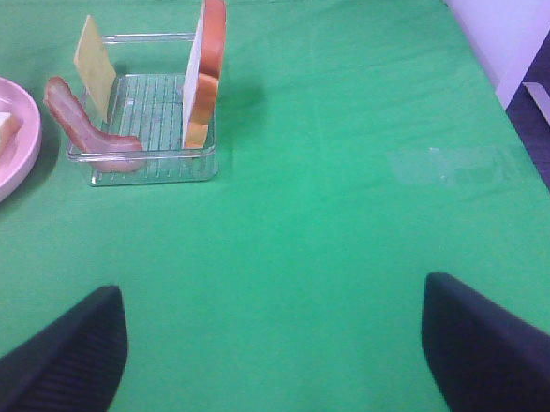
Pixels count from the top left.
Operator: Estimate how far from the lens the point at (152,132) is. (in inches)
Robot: The camera is 19.5 inches from the point at (152,132).
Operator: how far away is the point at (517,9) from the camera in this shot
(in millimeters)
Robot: Roughly 552 millimeters from the viewpoint.
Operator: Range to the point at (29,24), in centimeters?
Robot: 60.5 centimeters from the camera.
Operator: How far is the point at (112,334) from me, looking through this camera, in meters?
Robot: 0.110 meters from the camera.
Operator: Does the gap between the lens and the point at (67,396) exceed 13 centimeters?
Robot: No.
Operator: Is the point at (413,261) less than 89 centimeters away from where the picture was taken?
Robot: Yes.
